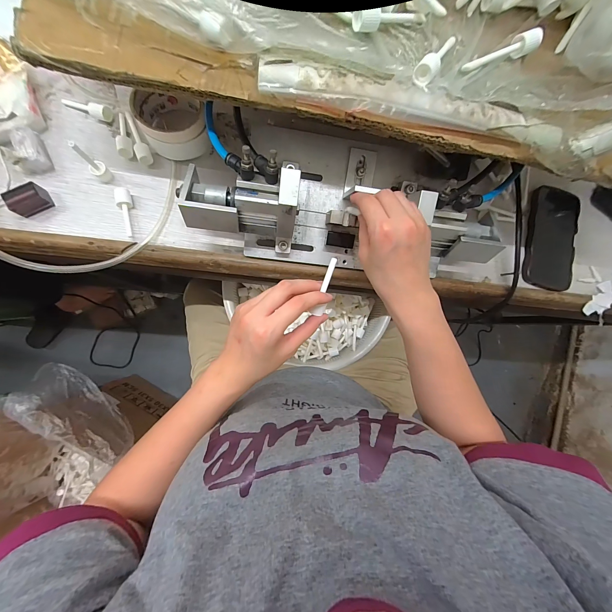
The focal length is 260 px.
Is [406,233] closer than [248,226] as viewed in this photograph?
Yes

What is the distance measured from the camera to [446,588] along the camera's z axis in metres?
0.13

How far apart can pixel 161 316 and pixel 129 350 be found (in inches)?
6.78

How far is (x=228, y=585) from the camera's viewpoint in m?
0.14

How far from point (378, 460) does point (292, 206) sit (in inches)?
9.88

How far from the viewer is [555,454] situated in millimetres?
234

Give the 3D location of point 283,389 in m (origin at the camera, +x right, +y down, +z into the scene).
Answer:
(-0.029, 0.109, 0.341)

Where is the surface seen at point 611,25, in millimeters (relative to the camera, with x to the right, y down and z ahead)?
(277, -255, 239)

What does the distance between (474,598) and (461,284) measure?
356 millimetres

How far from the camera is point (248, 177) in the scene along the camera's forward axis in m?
0.28

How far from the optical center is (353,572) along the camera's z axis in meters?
0.15

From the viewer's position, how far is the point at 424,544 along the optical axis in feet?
0.49

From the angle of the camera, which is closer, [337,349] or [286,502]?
[286,502]

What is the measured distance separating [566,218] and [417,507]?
54.5 cm

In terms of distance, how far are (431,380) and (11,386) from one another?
172.1 centimetres

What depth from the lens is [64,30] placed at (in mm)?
229

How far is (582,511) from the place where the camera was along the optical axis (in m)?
0.19

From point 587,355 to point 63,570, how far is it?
5.698 feet

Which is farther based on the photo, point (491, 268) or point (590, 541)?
point (491, 268)

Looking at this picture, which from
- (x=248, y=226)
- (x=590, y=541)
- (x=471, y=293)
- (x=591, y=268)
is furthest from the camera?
(x=591, y=268)

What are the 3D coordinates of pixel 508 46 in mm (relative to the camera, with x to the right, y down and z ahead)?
(209, -268, 271)

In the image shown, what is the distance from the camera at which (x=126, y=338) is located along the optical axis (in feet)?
3.30

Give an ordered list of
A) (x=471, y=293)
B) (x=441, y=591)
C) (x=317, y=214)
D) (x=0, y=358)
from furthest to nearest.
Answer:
(x=0, y=358) → (x=471, y=293) → (x=317, y=214) → (x=441, y=591)
